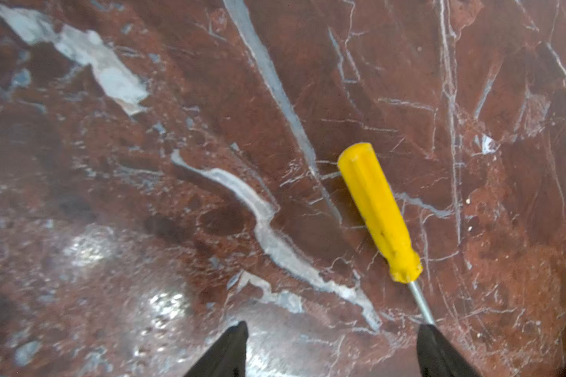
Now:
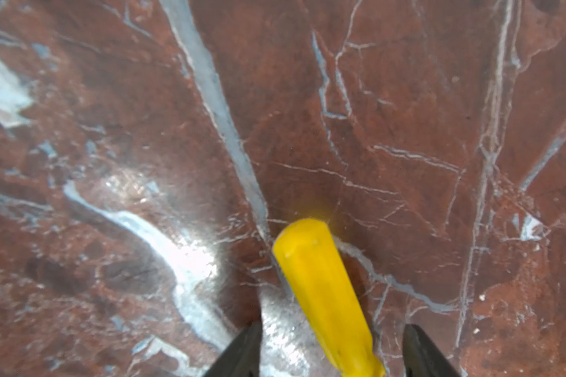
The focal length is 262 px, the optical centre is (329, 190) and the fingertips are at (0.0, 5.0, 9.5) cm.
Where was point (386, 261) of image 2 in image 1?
[400, 182]
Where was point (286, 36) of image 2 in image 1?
[312, 32]
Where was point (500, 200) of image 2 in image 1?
[464, 127]
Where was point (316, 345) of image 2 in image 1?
[362, 258]
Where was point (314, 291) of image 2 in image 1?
[372, 187]
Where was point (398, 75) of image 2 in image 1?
[385, 50]
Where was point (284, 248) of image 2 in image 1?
[349, 156]
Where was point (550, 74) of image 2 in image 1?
[474, 39]
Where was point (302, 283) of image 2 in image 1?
[364, 181]
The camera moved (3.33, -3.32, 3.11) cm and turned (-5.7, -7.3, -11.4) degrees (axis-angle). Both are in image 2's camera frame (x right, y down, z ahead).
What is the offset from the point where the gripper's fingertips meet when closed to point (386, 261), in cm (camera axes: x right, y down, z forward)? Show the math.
Match in image 1: (400, 182)
Lens distortion: small
Corrected for the turn = (400, 182) rotated by (5.7, 7.3, 11.4) degrees = (440, 173)
Disparity in y = 173 − 261 = -88 px
Pixels from centre = 173 − 190 = -17 px
Depth = (focal length × move down − pixels from centre × move ahead) / disparity = (262 × (-3.32) − (-17) × 3.11) / (-88) = (-869.84 − (-52.87)) / (-88) = -816.97 / (-88) = 9.3 cm
Right of the camera = (x − centre x) × depth / focal length = (386 − 329) × 9.3 / 262 = 2.0 cm
Down from the camera = (y − centre y) × depth / focal length = (261 − 190) × 9.3 / 262 = 2.5 cm
From the fingertips = (right, down, depth) − fingertips = (2.0, 2.5, 9.3) − (0.0, 5.0, 9.5) = (2.0, -2.5, -0.2) cm
Between the fingers? no
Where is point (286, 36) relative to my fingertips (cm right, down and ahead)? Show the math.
Match in image 1: (312, 32)
Lens distortion: small
Corrected for the turn = (312, 32) rotated by (5.7, 7.3, 11.4) degrees = (382, -4)
Disparity in x = 382 − 286 = 96 px
Pixels from centre = 382 − 329 = 53 px
Depth = (focal length × move right − pixels from centre × move ahead) / disparity = (262 × 3.33 − 53 × 3.11) / 96 = (872.46 − 164.83) / 96 = 707.63 / 96 = 7.4 cm
Right of the camera ≈ -1.2 cm
Down from the camera ≈ -4.1 cm
From the fingertips = (right, down, depth) − fingertips = (-1.2, -4.1, 7.4) − (0.0, 5.0, 9.5) = (-1.2, -9.1, -2.1) cm
Between the fingers? no
